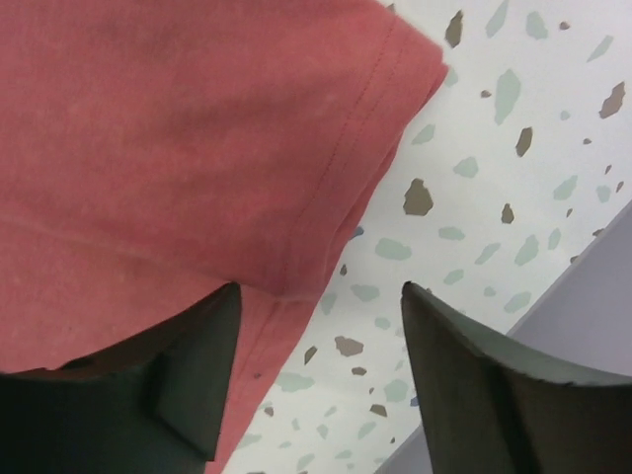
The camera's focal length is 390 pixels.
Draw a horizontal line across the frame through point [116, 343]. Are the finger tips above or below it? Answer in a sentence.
The finger tips appear above point [116, 343] in the frame.
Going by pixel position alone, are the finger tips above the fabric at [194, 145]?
No.
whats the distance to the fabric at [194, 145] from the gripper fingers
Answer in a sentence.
The fabric at [194, 145] sits 7 cm from the gripper's fingertips.
